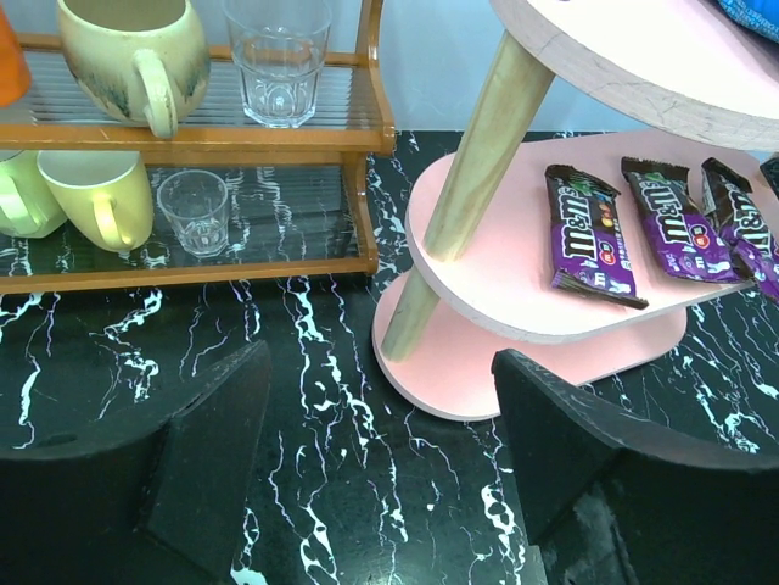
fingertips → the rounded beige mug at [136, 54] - 306 mm
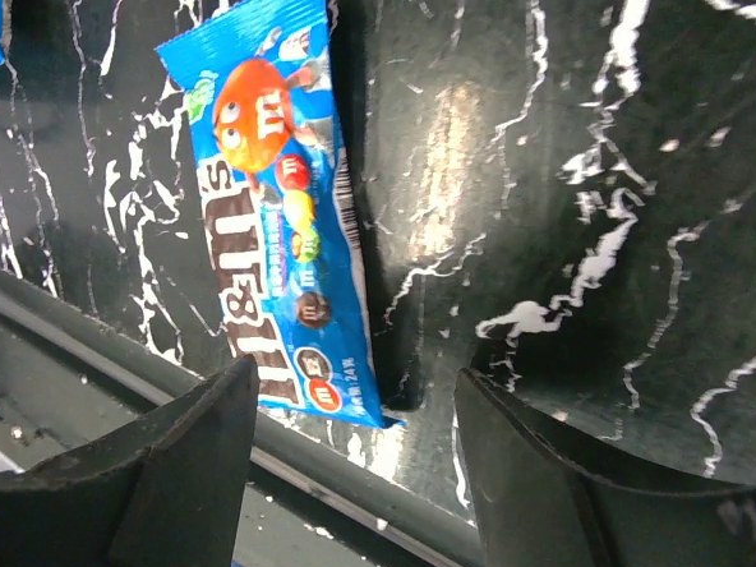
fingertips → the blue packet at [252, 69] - 93 mm
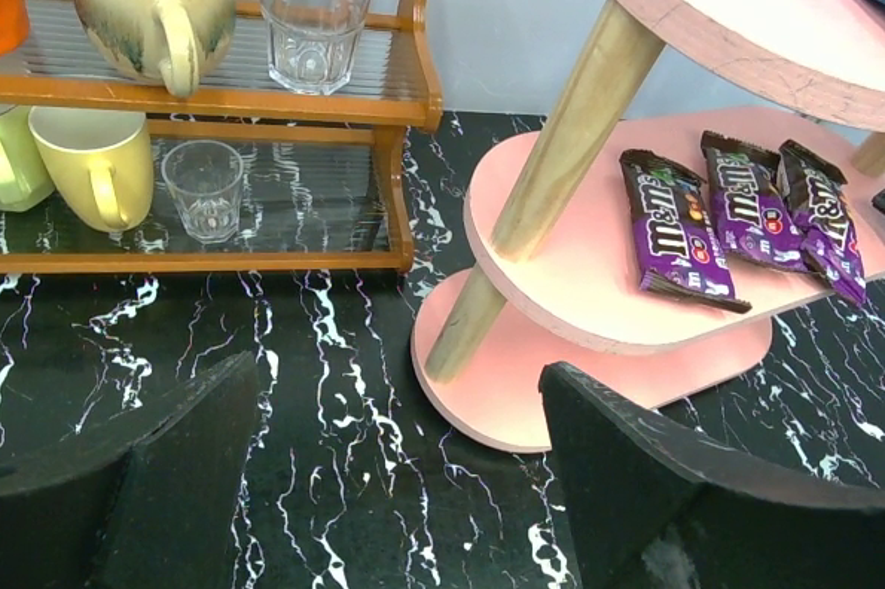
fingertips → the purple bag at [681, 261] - 256 mm
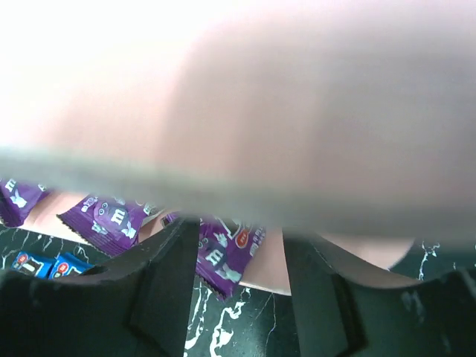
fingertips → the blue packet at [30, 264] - 374 mm
